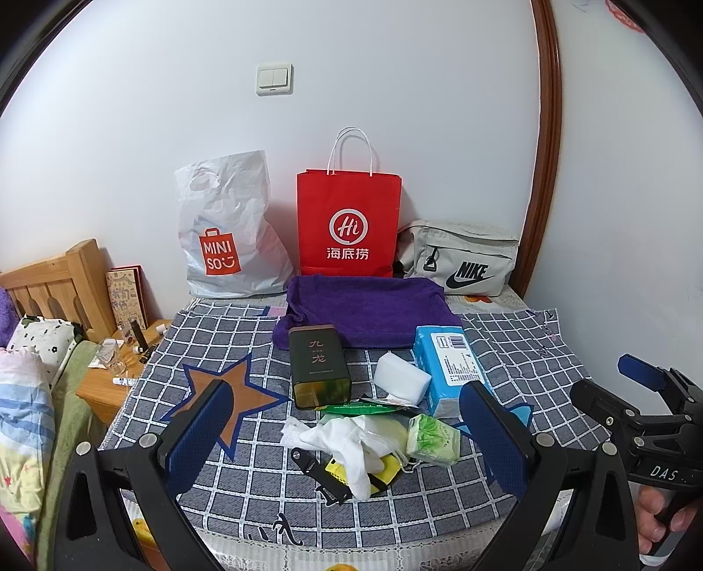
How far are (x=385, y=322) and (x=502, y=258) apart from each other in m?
0.391

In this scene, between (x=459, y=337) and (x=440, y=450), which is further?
(x=459, y=337)

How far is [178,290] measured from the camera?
75.4 cm

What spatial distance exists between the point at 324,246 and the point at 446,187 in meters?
0.384

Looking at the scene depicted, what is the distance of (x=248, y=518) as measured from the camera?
21.9 centimetres

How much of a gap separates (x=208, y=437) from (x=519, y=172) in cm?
93.1

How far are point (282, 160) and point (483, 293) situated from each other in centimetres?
63.2

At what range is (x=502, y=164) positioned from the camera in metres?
0.628

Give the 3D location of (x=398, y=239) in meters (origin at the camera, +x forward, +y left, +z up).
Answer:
(0.701, -0.136, 0.178)

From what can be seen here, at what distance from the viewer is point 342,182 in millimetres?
535

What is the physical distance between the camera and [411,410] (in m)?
0.379

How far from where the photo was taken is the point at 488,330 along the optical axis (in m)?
0.557

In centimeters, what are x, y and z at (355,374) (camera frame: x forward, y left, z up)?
(43.6, -1.3, -11.3)

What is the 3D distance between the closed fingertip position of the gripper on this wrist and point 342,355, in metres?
0.261

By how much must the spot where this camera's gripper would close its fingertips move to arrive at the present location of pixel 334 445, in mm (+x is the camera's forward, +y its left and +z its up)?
(133, 14, -115)

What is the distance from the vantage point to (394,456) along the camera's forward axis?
0.930 ft

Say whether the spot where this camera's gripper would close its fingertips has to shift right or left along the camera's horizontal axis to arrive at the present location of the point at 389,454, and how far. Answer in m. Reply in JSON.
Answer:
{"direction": "right", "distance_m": 0.050}

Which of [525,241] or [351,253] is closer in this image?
[351,253]

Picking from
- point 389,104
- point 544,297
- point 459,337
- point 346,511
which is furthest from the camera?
point 544,297

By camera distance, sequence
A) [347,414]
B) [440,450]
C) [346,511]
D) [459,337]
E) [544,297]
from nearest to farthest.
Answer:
[346,511], [440,450], [347,414], [459,337], [544,297]

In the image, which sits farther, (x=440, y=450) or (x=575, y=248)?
(x=575, y=248)

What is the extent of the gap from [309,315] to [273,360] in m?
0.140

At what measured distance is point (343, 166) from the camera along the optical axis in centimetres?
62.0

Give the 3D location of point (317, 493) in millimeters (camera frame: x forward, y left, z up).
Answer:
(263, 36, -223)

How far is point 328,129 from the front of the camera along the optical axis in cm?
56.4

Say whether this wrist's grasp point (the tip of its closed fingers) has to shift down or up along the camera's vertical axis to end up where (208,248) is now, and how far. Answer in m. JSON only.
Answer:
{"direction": "up", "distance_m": 0.154}

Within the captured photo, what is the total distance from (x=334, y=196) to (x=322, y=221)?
61 millimetres
